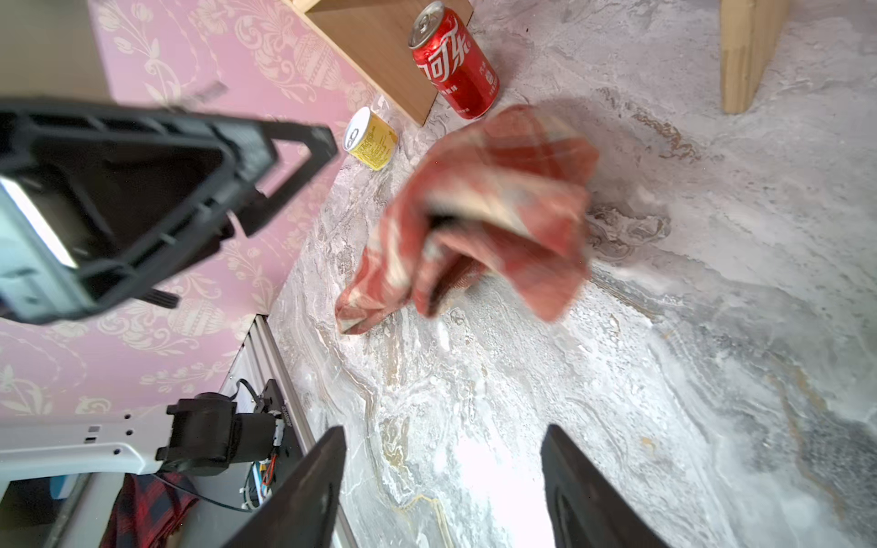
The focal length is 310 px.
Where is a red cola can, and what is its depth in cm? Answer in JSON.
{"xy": [452, 61], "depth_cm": 34.1}
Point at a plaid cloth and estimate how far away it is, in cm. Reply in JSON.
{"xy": [491, 202], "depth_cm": 17.2}
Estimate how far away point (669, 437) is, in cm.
19.7
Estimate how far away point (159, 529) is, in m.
0.572
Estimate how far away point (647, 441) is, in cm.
20.3
